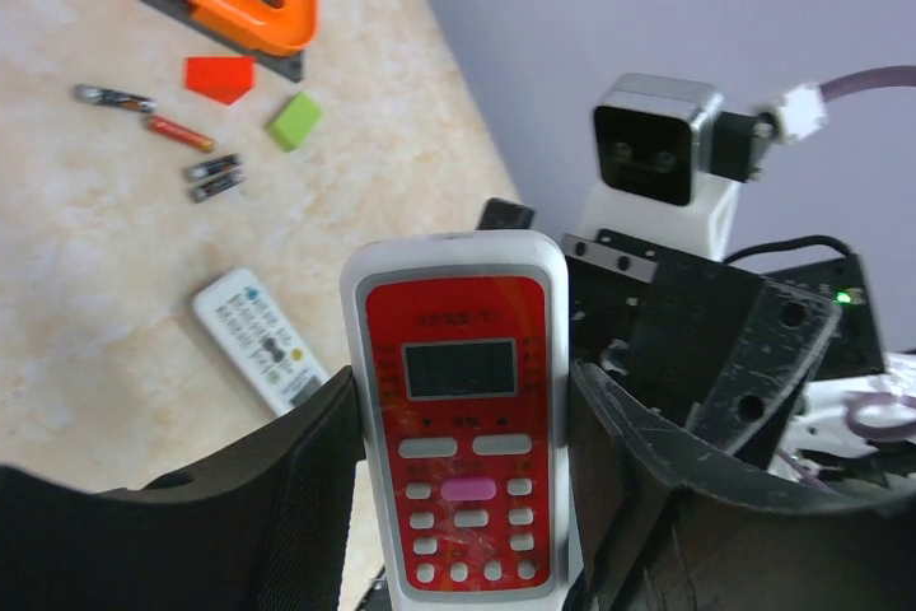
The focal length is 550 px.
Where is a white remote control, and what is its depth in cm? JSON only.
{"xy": [235, 311], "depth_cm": 36.3}
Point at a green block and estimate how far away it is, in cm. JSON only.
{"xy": [289, 130], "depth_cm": 43.9}
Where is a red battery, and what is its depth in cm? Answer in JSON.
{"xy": [158, 124], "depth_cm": 36.0}
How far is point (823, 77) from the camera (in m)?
0.57
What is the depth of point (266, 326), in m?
0.38
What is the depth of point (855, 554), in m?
0.05
